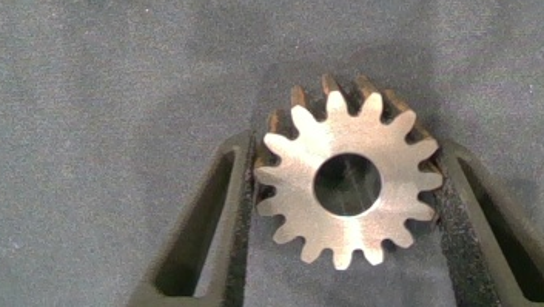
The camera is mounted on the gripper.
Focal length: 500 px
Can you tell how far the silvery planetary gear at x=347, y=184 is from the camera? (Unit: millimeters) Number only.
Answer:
129
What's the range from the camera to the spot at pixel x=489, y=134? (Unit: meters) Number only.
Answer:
0.130
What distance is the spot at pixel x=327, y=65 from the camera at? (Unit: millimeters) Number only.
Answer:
125
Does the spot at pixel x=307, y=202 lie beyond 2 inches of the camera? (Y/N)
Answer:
Y
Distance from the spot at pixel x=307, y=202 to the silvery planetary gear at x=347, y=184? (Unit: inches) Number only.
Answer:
0.7
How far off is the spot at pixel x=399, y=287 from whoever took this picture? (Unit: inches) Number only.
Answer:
5.7
